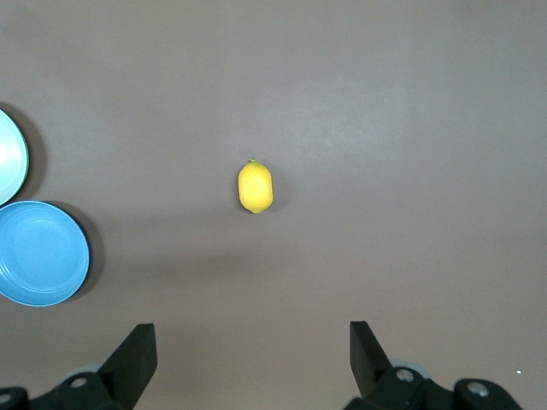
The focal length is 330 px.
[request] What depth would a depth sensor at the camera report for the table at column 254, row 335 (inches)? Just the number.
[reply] 25.1
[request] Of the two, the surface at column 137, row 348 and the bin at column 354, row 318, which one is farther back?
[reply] Not visible.
